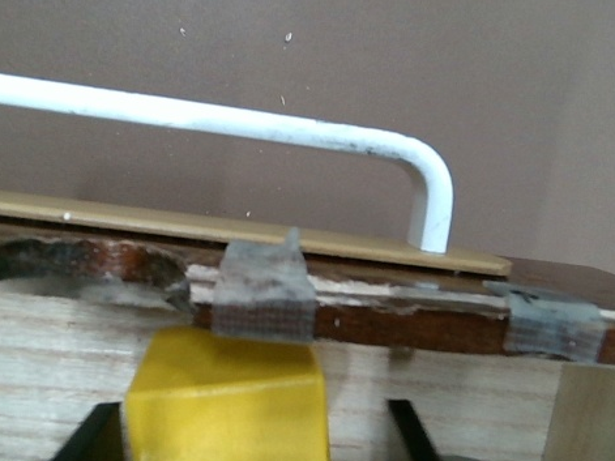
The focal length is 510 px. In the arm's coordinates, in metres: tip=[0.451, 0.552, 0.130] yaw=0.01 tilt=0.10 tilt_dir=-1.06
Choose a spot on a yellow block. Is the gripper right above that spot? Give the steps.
Yellow block: at (229, 443)
Where the gripper would land: (254, 414)
Offset right in the picture: about -0.006 m
Offset up in the picture: about 0.019 m, ignoring height (the point only appears below the landing spot because of the viewpoint)
Picture right, in the arm's axes = (cos(yaw), sin(yaw)) = (cos(0.01), sin(0.01)) = (1.000, 0.010)
Picture up, in the arm's axes = (-sin(yaw), cos(yaw)) = (-0.010, 1.000)
Move = offset right * picture right + offset up * picture up = -0.006 * (1.000, 0.010) + 0.019 * (-0.010, 1.000) = (-0.006, 0.019) m
Target = tip + move = (0.451, 0.552) + (-0.006, 0.019) = (0.445, 0.571) m
Length of the move = sqrt((-0.006)^2 + 0.019^2) = 0.01992 m
Lined up (within 0.02 m)? 0.01992 < 0.02, so yes
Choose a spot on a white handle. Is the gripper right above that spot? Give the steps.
White handle: at (182, 112)
Where the gripper would land: (254, 414)
Offset right in the picture: about -0.015 m
Offset up in the picture: about 0.095 m
Picture right, in the arm's axes = (cos(yaw), sin(yaw)) = (cos(0.01), sin(0.01)) = (1.000, 0.010)
Picture up, in the arm's axes = (-sin(yaw), cos(yaw)) = (-0.010, 1.000)
Move = offset right * picture right + offset up * picture up = -0.015 * (1.000, 0.010) + 0.095 * (-0.010, 1.000) = (-0.016, 0.095) m
Target = tip + move = (0.451, 0.552) + (-0.016, 0.095) = (0.435, 0.647) m
Length of the move = sqrt((-0.016)^2 + 0.095^2) = 0.096 m
Lined up (within 0.02 m)? 0.096 >= 0.02, so no
